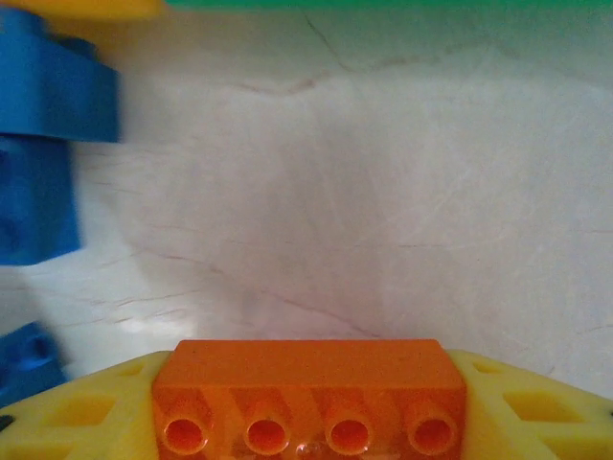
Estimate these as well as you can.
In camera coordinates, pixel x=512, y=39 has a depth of 9.2 centimetres.
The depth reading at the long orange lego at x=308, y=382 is 7.4 centimetres.
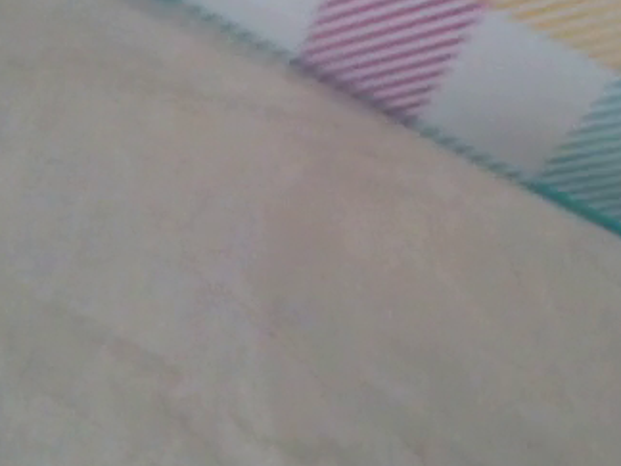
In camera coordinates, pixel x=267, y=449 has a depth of 29.3 centimetres.
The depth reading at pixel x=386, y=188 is 42.3 centimetres.
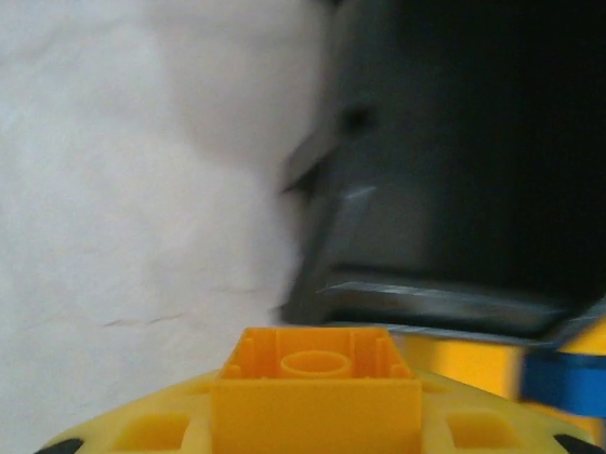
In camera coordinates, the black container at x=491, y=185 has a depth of 19.9 centimetres.
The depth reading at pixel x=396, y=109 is 19.4 centimetres.
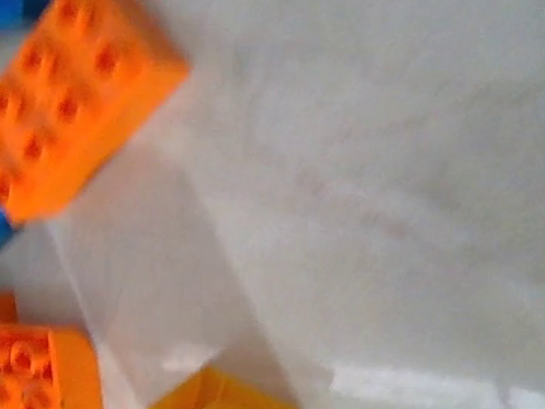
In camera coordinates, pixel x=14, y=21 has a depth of 15.4 centimetres.
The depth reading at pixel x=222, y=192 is 15.8 centimetres.
